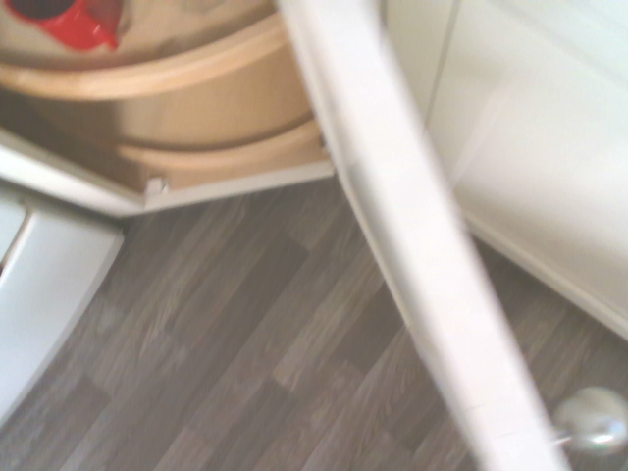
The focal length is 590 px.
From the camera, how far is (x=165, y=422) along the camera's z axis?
1.009 meters

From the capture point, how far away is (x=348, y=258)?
999 mm

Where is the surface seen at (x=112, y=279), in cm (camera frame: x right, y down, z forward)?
(-35.5, 8.6, 104.6)

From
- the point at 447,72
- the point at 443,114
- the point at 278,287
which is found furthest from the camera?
the point at 278,287

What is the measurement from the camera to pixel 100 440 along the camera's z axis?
1.021m

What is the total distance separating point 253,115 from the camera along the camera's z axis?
0.905 metres

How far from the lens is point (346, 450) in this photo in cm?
96.5

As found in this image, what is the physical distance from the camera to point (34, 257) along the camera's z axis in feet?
2.578

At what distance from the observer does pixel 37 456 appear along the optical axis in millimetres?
1033

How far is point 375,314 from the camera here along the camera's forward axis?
0.983 meters

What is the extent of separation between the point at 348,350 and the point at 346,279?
118mm

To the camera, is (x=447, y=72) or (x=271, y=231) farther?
(x=271, y=231)

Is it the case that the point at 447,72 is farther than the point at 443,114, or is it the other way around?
the point at 443,114

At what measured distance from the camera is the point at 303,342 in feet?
3.259

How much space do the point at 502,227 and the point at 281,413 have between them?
472 mm

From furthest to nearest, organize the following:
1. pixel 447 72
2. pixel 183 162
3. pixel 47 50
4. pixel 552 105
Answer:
pixel 183 162 → pixel 47 50 → pixel 447 72 → pixel 552 105

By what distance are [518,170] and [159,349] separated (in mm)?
697

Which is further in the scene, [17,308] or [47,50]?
[17,308]

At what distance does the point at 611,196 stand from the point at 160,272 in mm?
757

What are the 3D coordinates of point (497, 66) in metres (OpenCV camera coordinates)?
(0.126, -0.114, 0.417)

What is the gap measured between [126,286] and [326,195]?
1.256ft

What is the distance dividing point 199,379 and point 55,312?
10.14 inches

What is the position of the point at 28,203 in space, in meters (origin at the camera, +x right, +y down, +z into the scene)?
(-0.359, -0.033, 0.754)
